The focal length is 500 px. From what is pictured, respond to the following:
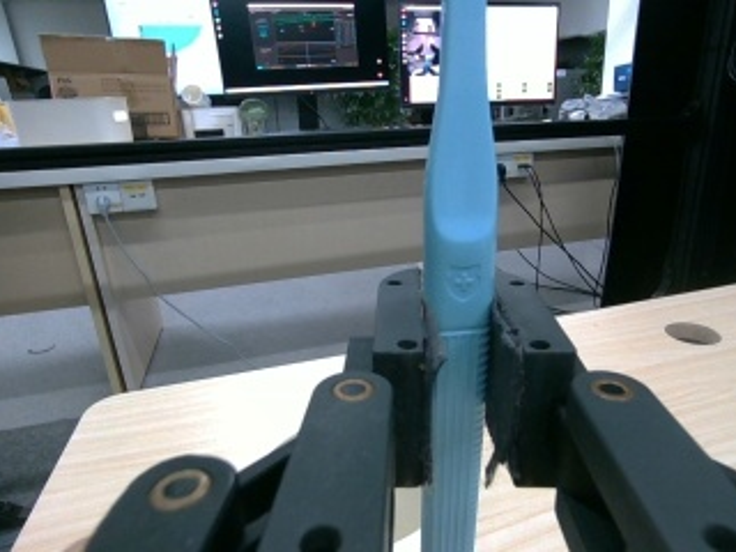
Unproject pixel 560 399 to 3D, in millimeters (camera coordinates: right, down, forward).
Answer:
(30, 19, 75)

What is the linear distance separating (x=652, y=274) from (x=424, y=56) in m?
1.07

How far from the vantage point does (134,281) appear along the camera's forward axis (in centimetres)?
156.7

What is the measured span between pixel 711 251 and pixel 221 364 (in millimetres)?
1609

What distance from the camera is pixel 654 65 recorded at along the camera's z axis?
1.17 m

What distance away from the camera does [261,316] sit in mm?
2237

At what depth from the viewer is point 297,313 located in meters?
2.23

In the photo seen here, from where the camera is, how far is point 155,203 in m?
1.50

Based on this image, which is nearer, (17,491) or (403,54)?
(17,491)

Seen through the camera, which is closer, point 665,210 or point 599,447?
point 599,447

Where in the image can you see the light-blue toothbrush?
(458, 231)

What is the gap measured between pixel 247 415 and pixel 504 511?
21.1 cm

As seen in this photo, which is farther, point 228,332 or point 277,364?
point 228,332

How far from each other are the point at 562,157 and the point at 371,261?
2.372ft

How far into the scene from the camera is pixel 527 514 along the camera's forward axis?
280mm

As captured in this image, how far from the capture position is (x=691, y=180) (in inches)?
47.53

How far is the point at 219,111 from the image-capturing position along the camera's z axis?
1776mm

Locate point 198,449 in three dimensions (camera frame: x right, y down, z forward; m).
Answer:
(-0.119, 0.123, 0.365)
